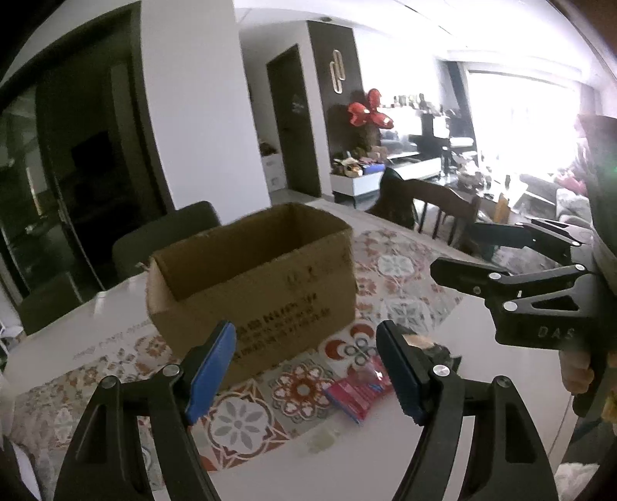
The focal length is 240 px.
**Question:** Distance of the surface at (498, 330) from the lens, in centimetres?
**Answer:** 7.5 cm

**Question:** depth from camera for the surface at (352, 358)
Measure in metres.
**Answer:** 0.282 m

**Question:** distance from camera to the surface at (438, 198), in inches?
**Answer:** 23.6 in

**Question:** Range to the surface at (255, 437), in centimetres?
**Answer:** 20.5 cm

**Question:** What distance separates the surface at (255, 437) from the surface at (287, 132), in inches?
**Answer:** 136.2 in

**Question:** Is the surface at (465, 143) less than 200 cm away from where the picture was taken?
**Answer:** no

